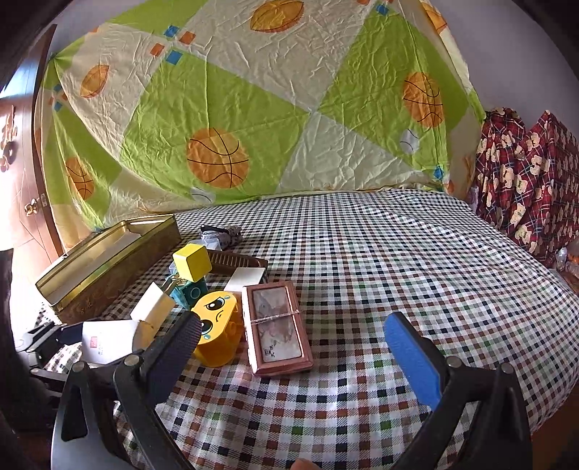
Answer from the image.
Query: Given a maximum jaw aperture of 70 millimeters, is the pink framed case at (277, 329) narrow enough to be grasped between the jaws? Return a boolean.
Result: true
Query: To put the brown comb at (237, 261) at the yellow face block at (217, 334), which way in the frame must it move? Answer with up or down.
Result: down
Query: Looking at the brown comb at (237, 261), would the pink framed case at (277, 329) have to come closer to the camera or go farther from it to end up there?
Result: farther
Query: Hey, can you tell me whether the brown comb at (237, 261) is closer to the camera or farther from it than the yellow face block at (217, 334)?
Result: farther
